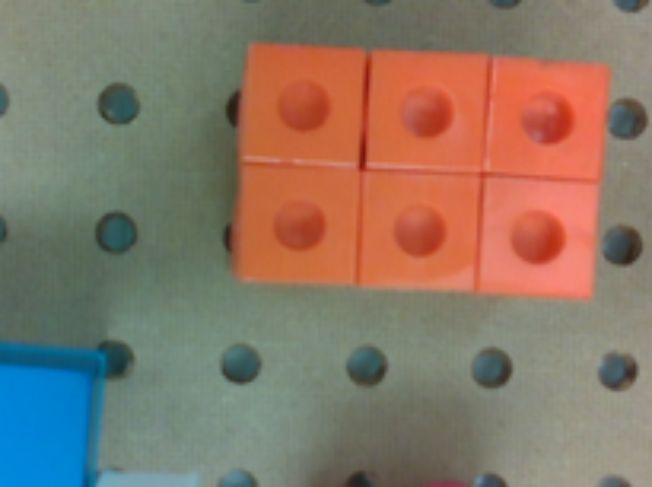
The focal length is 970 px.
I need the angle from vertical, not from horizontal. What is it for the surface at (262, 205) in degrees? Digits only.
86
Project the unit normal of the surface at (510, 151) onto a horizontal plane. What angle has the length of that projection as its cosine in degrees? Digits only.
89
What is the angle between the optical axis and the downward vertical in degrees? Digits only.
7
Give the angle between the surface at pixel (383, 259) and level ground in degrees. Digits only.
2
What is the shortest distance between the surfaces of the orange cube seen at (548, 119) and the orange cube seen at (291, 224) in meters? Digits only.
0.02
